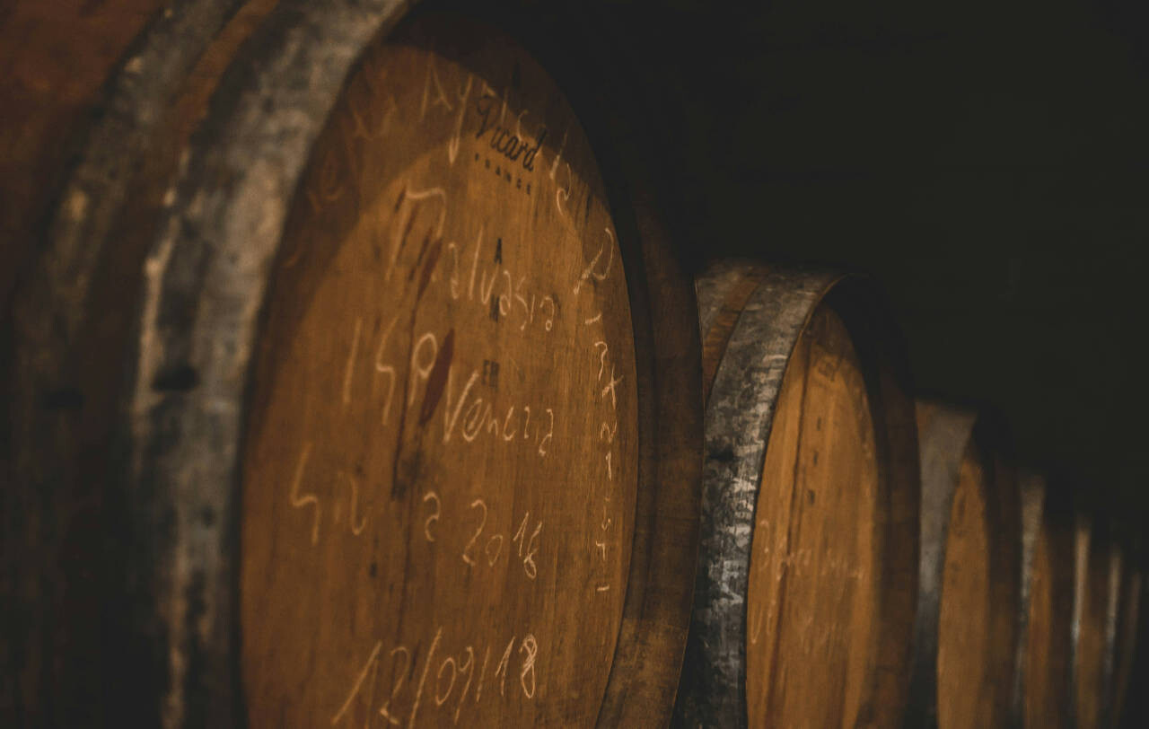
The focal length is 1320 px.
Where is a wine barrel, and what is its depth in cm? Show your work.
Position in the image: (1094, 622)
Opposite edges: (1091, 728), (1096, 519)
Size in pixels = sqrt((1096 - 1091)^2 + (728 - 519)^2) = 209 px
Real size ≈ 53.5 cm
Depth = focal length * real size / size in pixels = 1320 * 53.5 / 209 = 337.9 cm
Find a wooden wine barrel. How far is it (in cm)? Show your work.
Position in the image: (1046, 606)
Opposite edges: (1043, 478), (1043, 725)
Size in pixels = 725 - 478 = 247 px
Real size ≈ 56.8 cm
Depth = focal length * real size / size in pixels = 1320 * 56.8 / 247 = 303.5 cm
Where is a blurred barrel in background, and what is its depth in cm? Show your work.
Position in the image: (1128, 627)
Opposite edges: (1121, 724), (1137, 533)
Size in pixels = sqrt((1137 - 1121)^2 + (724 - 533)^2) = 192 px
Real size ≈ 54.7 cm
Depth = focal length * real size / size in pixels = 1320 * 54.7 / 192 = 376.1 cm
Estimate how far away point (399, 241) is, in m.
1.388
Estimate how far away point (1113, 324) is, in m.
3.600
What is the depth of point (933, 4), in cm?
252.1
